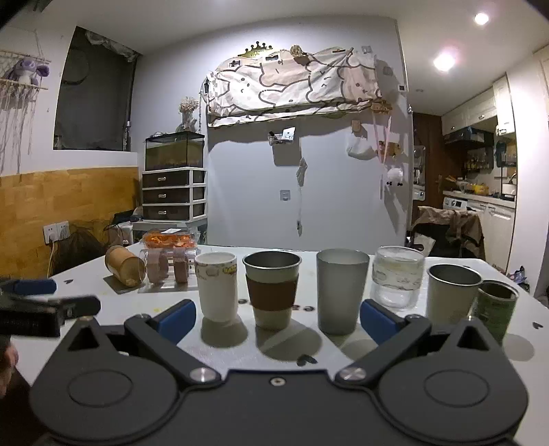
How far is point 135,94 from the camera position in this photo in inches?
55.20

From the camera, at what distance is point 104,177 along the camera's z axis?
122.0cm

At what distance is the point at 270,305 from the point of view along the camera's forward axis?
1.124ft

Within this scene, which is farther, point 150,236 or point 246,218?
point 246,218

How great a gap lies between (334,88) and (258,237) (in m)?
0.91

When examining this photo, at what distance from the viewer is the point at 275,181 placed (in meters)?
1.33

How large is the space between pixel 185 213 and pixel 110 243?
0.50 meters

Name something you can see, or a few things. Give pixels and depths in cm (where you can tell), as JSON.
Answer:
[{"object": "grey tumbler", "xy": [340, 290], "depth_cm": 32.2}, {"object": "clear glass", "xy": [397, 276]}, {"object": "green can", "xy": [496, 307]}, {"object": "white patterned cup", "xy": [218, 286], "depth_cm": 35.1}, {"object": "steel cup", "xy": [451, 293], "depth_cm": 25.3}, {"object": "wooden cup", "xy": [124, 270], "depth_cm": 45.9}]

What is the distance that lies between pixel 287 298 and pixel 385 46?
1.43m

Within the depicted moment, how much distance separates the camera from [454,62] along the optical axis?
126.6cm

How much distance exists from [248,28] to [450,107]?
2.48 metres

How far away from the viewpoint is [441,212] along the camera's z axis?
114.1cm

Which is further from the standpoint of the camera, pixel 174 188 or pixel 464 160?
pixel 464 160

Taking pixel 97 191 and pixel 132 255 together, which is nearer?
pixel 132 255

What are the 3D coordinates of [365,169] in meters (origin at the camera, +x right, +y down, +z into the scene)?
(0.434, -0.345, 1.210)

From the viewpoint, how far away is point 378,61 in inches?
41.13

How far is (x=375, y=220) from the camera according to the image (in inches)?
49.36

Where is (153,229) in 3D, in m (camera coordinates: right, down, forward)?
(-0.625, -0.043, 1.152)
